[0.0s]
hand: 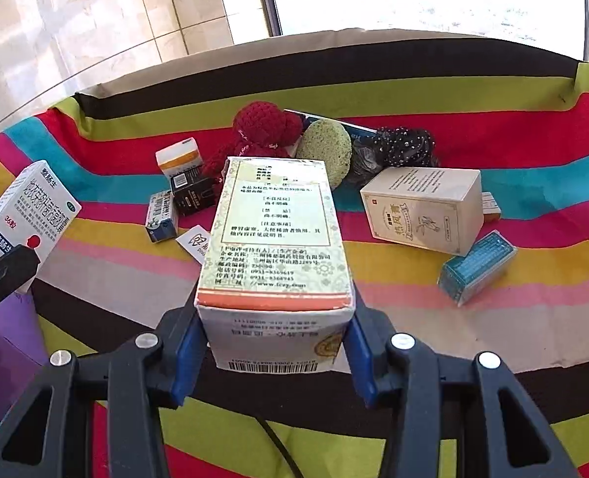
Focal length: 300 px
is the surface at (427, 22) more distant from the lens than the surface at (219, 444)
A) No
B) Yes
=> B) Yes
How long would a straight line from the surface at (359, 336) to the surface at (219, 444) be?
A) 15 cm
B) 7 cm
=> A) 15 cm
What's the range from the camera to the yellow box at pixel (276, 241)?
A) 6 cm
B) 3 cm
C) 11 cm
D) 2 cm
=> C) 11 cm
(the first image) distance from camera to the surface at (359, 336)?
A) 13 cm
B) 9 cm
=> B) 9 cm
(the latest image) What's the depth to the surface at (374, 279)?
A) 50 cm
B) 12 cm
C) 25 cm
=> C) 25 cm
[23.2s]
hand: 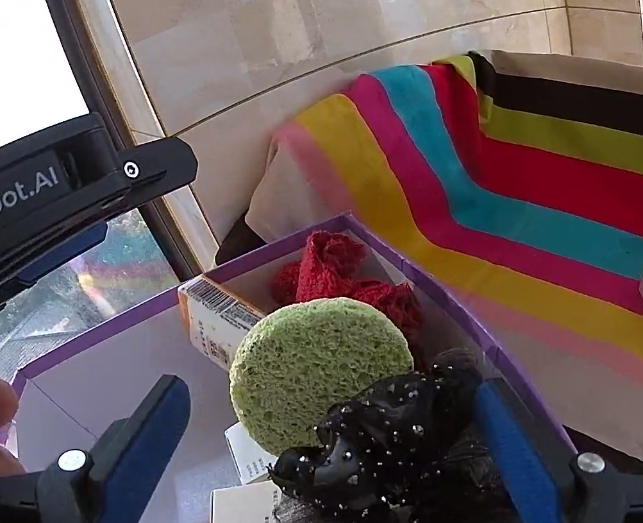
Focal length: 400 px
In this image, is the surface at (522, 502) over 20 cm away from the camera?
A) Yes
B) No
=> B) No
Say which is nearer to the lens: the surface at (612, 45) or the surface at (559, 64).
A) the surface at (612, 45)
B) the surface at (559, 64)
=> B) the surface at (559, 64)
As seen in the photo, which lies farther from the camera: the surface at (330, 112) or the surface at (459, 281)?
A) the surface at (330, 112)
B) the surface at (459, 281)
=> B) the surface at (459, 281)
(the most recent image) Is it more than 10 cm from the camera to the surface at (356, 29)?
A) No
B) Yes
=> B) Yes
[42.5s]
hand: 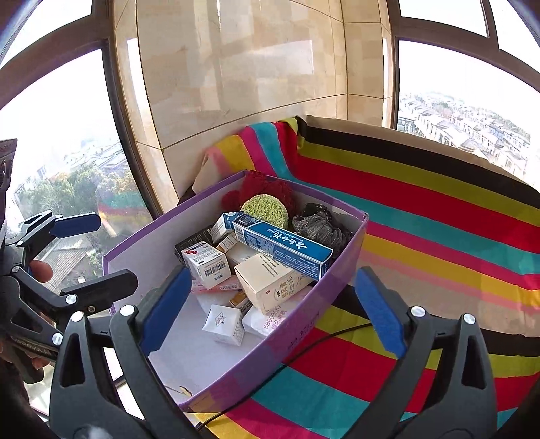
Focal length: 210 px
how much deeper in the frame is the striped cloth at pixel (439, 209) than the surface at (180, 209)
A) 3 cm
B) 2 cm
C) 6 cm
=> C) 6 cm
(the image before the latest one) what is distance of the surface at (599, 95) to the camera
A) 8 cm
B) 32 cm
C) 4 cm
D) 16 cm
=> B) 32 cm
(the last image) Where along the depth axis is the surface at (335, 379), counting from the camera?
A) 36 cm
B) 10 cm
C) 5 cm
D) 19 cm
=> D) 19 cm
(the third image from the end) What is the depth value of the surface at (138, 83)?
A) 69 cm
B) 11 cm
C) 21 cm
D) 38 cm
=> D) 38 cm
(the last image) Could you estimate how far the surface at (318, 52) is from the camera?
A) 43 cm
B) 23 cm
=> A) 43 cm
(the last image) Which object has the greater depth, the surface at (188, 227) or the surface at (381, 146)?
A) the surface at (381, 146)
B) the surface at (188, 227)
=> A) the surface at (381, 146)
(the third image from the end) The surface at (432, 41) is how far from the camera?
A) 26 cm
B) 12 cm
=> A) 26 cm
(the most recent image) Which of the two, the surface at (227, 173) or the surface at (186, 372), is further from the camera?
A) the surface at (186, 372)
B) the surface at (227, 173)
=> B) the surface at (227, 173)
